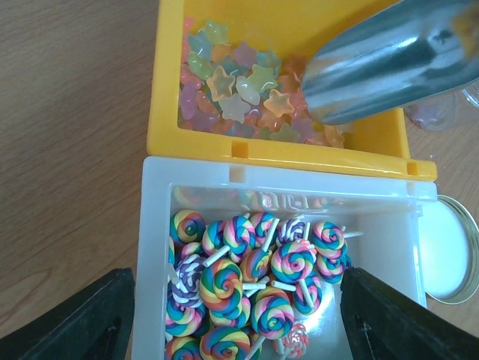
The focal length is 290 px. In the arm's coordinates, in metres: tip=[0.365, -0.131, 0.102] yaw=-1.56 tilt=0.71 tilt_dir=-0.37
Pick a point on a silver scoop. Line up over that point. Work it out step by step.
Silver scoop: pixel (415, 52)
Spot straight below the gripper: (202, 272)
Gap right in the image: about 0.105 m
Gap up in the image: about 0.119 m
Image right, in the arm's axes = (cos(yaw), sin(yaw)) = (cos(-1.56), sin(-1.56)) = (0.011, -1.000)
Image up, in the arm's axes = (-sin(yaw), cos(yaw)) = (1.000, 0.011)
Move = gap right * image right + gap up * image up = 0.105 * (0.011, -1.000) + 0.119 * (1.000, 0.011) = (0.120, -0.104) m
New position = tip + move = (0.365, -0.131) + (0.120, -0.104) = (0.485, -0.235) m
Distance to move = sqrt(0.120^2 + (-0.104)^2) = 0.159 m
Lined up before the move (within 0.02 m)? 0.159 >= 0.02, so no
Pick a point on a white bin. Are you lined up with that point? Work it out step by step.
White bin: pixel (250, 194)
Spot straight below the gripper: (202, 272)
Gap right in the image: about 0.010 m
Gap up in the image: about 0.035 m
Image right, in the arm's axes = (cos(yaw), sin(yaw)) = (cos(-1.56), sin(-1.56)) = (0.011, -1.000)
Image up, in the arm's axes = (-sin(yaw), cos(yaw)) = (1.000, 0.011)
Move = gap right * image right + gap up * image up = 0.010 * (0.011, -1.000) + 0.035 * (1.000, 0.011) = (0.035, -0.010) m
New position = tip + move = (0.365, -0.131) + (0.035, -0.010) = (0.400, -0.141) m
Distance to move = sqrt(0.035^2 + (-0.010)^2) = 0.036 m
Lined up (within 0.02 m)? 0.036 >= 0.02, so no
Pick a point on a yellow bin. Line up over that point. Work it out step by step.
Yellow bin: pixel (287, 26)
Spot straight below the gripper: (202, 272)
Gap right in the image: about 0.052 m
Gap up in the image: about 0.157 m
Image right, in the arm's axes = (cos(yaw), sin(yaw)) = (cos(-1.56), sin(-1.56)) = (0.011, -1.000)
Image up, in the arm's axes = (-sin(yaw), cos(yaw)) = (1.000, 0.011)
Move = gap right * image right + gap up * image up = 0.052 * (0.011, -1.000) + 0.157 * (1.000, 0.011) = (0.158, -0.050) m
New position = tip + move = (0.365, -0.131) + (0.158, -0.050) = (0.523, -0.181) m
Distance to move = sqrt(0.158^2 + (-0.050)^2) = 0.166 m
Lined up before the move (within 0.02 m)? 0.166 >= 0.02, so no
